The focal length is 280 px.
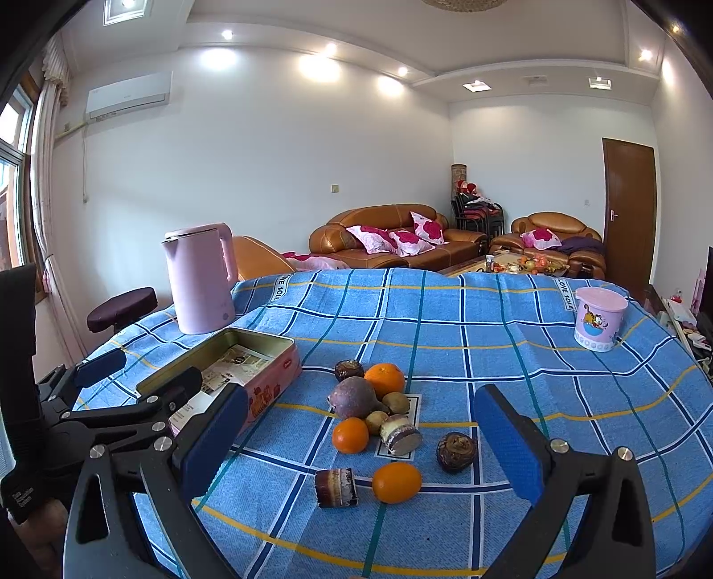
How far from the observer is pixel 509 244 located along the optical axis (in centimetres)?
292.5

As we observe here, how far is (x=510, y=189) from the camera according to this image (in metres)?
3.483

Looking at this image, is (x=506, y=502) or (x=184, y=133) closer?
(x=506, y=502)

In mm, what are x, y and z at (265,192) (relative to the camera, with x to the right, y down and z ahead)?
(-885, -1077, 2301)

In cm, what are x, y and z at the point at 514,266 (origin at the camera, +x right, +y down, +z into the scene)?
(114.0, -30.0, 176.6)

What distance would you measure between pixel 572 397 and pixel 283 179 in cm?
271.3

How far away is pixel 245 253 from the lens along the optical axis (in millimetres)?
1299

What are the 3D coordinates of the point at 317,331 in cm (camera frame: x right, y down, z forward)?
(-7.3, 4.3, 47.6)

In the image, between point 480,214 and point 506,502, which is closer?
point 506,502

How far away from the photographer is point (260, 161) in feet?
7.131

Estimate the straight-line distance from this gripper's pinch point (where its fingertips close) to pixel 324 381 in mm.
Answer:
225

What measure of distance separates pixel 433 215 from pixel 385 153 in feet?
3.457

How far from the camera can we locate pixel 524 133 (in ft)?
9.780

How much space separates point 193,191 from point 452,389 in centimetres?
243.3

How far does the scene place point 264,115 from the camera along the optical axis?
6.707 ft

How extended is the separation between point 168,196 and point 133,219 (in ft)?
1.179

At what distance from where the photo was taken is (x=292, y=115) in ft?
7.275

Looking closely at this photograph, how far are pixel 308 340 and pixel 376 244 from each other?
6.785 ft

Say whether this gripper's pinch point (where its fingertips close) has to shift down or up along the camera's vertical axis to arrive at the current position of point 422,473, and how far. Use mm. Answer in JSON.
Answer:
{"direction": "down", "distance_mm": 111}

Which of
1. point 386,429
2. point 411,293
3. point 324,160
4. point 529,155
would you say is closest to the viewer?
point 386,429

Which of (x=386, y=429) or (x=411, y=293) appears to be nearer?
(x=386, y=429)

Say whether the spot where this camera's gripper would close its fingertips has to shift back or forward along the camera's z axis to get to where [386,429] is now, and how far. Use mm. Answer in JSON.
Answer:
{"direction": "forward", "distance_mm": 102}

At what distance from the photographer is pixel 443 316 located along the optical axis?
0.475m

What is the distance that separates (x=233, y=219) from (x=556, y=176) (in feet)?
13.765

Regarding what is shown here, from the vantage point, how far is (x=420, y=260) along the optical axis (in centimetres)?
245.4

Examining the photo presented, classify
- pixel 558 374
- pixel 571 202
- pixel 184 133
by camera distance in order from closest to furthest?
pixel 558 374
pixel 184 133
pixel 571 202

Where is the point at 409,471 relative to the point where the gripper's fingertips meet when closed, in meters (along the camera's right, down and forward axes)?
(0.038, 0.092, 0.054)
